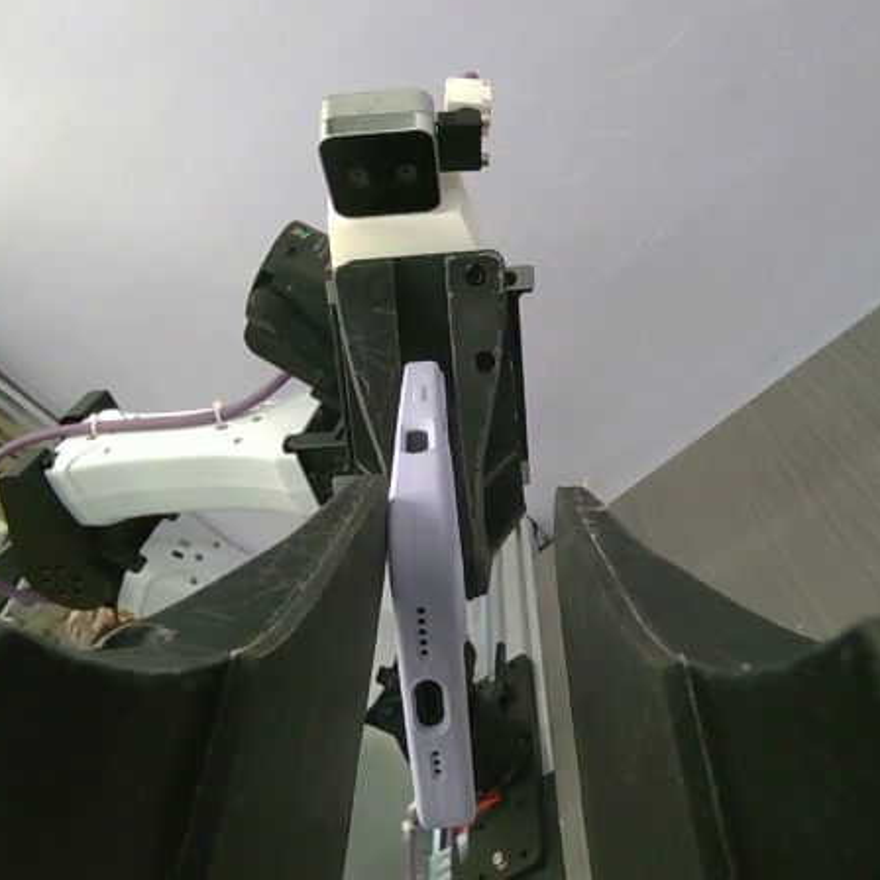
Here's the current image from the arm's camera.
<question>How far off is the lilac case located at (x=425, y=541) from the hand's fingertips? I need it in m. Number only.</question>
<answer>0.011</answer>
